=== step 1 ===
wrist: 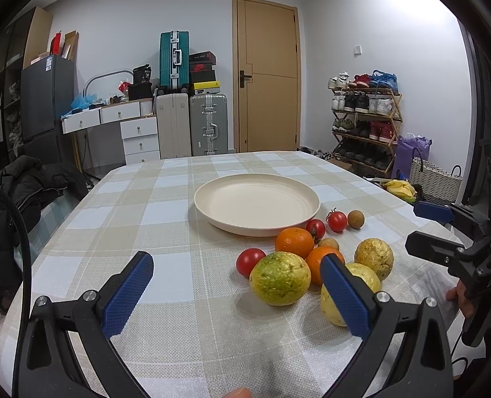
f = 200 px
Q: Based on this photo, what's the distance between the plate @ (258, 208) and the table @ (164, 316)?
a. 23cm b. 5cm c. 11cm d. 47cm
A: a.
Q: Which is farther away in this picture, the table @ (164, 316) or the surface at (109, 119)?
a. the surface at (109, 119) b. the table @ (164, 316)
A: a.
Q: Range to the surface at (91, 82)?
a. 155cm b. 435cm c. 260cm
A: a.
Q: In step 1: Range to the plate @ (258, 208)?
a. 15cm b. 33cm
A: b.
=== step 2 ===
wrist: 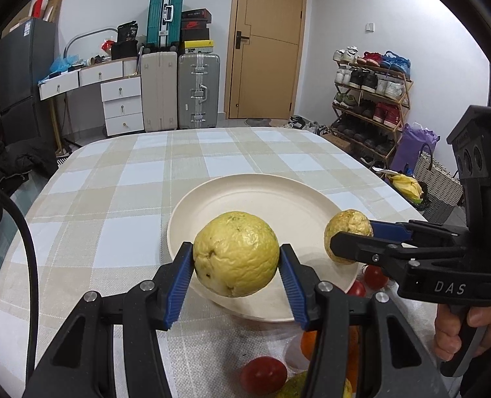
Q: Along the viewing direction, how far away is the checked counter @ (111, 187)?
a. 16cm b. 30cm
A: b.
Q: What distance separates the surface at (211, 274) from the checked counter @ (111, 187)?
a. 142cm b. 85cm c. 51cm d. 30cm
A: d.
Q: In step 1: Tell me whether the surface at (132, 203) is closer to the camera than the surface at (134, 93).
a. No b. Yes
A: b.
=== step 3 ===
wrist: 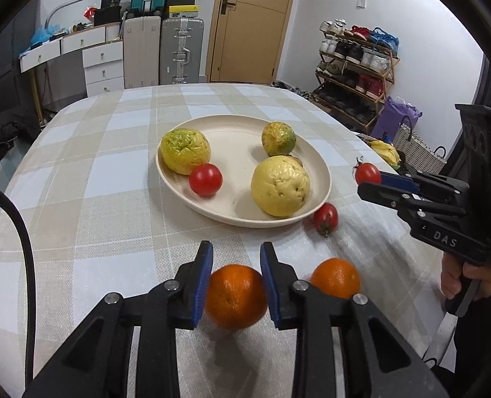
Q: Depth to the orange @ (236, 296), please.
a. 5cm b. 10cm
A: b.
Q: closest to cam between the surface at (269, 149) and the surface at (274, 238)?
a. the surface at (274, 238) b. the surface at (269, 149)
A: a.
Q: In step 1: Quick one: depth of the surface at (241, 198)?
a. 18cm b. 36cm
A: b.
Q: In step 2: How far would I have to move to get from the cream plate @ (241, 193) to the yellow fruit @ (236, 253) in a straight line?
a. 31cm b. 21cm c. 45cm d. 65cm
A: b.
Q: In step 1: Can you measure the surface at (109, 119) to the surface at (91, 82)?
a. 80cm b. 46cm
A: a.
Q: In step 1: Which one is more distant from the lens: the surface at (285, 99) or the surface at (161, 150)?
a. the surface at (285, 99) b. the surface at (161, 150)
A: a.
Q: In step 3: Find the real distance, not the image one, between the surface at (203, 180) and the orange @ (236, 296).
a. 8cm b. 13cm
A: b.
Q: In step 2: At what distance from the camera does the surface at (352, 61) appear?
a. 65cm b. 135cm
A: b.
